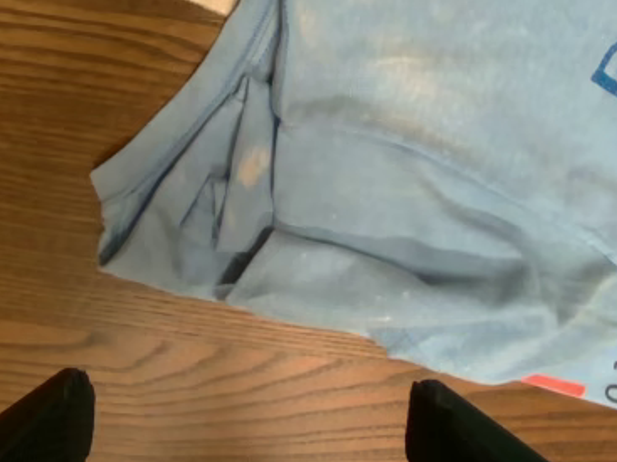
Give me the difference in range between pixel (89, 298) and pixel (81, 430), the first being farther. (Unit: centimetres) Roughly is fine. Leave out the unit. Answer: 19
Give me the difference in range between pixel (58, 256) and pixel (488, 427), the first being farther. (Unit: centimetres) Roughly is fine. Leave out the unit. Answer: 19
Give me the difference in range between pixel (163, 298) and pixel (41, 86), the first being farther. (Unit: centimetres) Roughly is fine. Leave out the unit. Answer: 4
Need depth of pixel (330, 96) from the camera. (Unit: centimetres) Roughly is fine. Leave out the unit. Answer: 25
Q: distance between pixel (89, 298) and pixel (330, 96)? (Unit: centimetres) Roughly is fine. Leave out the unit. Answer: 16
